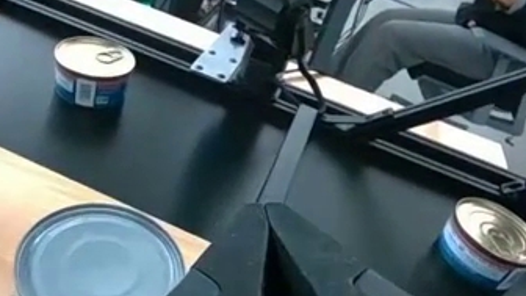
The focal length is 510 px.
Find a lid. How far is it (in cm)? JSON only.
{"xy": [91, 57], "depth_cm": 56.5}
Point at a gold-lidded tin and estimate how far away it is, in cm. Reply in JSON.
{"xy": [489, 243], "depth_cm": 48.1}
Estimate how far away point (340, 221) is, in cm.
51.3
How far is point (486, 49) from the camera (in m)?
1.830
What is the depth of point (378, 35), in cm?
209.3
